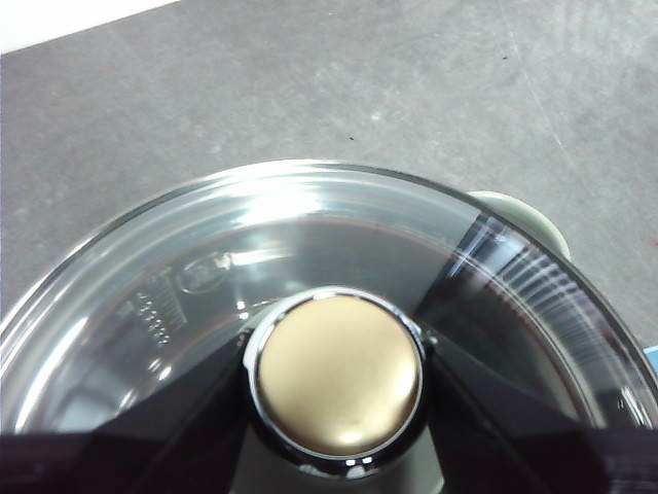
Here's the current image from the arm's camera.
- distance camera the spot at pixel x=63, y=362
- 15.7 centimetres.
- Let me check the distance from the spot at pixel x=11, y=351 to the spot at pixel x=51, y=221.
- 24.6 centimetres.
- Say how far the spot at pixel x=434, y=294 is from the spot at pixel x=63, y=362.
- 13.5 centimetres.
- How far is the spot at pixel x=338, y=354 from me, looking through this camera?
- 10.3 centimetres.
